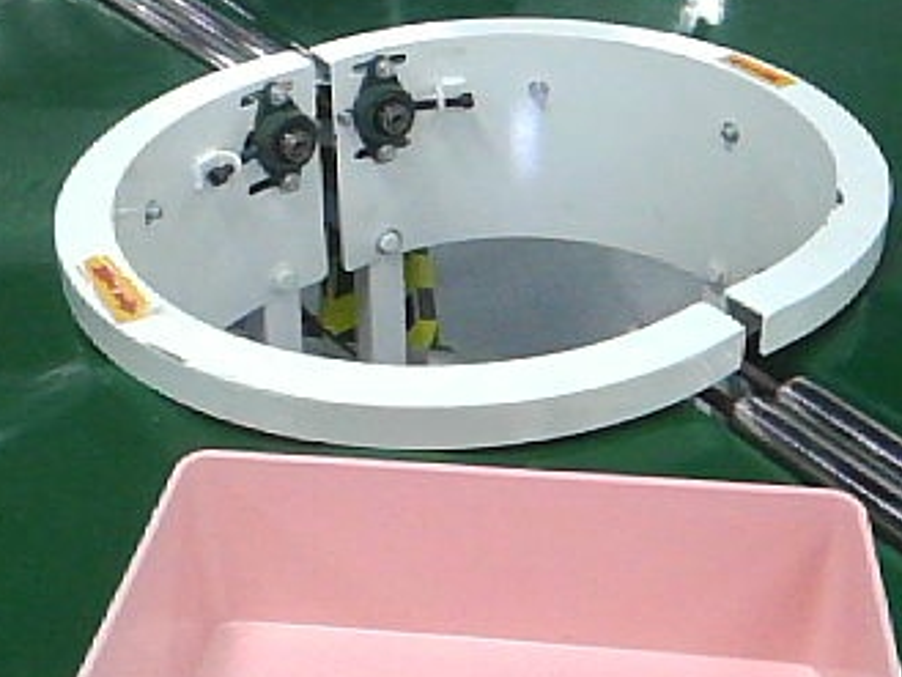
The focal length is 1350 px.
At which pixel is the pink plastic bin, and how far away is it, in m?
(272, 612), 0.679 m
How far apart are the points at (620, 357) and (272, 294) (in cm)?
54.4
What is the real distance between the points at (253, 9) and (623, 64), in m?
0.439
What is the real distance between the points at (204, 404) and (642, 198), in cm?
61.1
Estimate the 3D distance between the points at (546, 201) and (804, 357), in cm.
51.6
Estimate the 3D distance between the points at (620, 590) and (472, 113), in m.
0.736
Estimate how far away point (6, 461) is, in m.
0.802
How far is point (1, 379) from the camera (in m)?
0.882
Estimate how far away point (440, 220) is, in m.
1.373
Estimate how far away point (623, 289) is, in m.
2.409
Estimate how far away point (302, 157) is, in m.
1.221
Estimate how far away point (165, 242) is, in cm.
112.4
